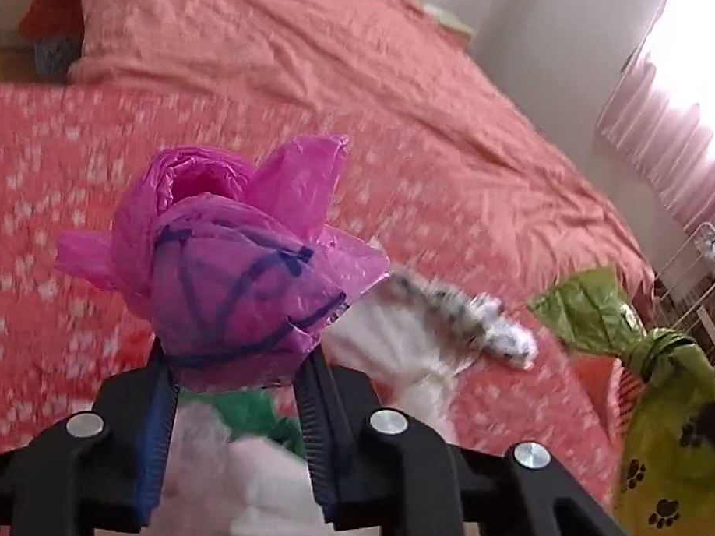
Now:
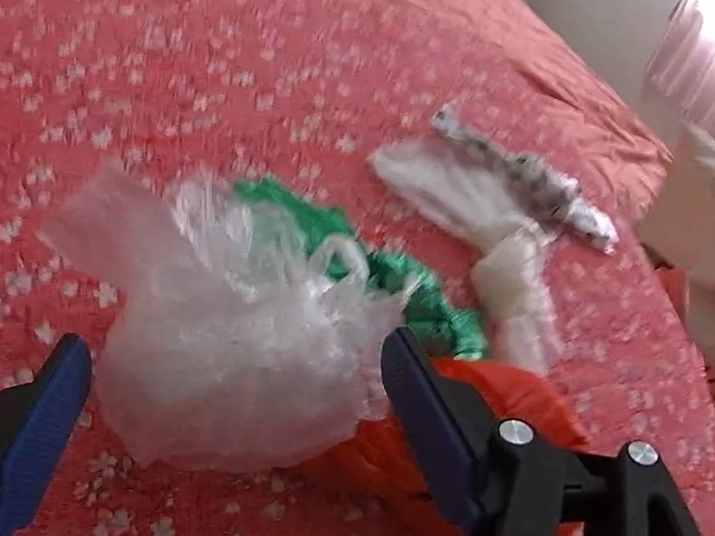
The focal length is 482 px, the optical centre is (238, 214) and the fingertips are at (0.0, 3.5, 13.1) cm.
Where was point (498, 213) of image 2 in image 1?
[413, 355]
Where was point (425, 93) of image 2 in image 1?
[356, 219]
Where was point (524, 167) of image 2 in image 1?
[443, 301]
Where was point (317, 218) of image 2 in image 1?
[242, 403]
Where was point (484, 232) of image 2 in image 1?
[398, 376]
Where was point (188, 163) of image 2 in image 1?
[126, 319]
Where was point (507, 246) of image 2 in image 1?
[413, 394]
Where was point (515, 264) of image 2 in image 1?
[420, 410]
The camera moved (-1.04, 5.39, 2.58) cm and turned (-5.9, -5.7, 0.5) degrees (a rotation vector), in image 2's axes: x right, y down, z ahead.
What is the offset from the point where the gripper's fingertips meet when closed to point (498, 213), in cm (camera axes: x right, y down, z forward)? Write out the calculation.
Match in image 1: (413, 355)
Lens distortion: too large to triangulate
Depth ≈ 23.2 cm
Right of the camera ≈ 13.9 cm
Down from the camera ≈ -0.1 cm
From the fingertips = (right, down, depth) - fingertips = (13.9, -0.1, 23.2) - (0.0, 3.5, 13.1) = (13.9, -3.6, 10.1) cm
Would closing now pinch that exact spot? no
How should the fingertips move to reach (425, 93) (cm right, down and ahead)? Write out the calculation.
Match in image 1: (356, 219)
Lens distortion: too large to triangulate
Depth ≈ 32.6 cm
Right of the camera ≈ 13.7 cm
Down from the camera ≈ -8.9 cm
From the fingertips = (right, down, depth) - fingertips = (13.7, -8.9, 32.6) - (0.0, 3.5, 13.1) = (13.7, -12.4, 19.5) cm
Would closing now pinch that exact spot? no
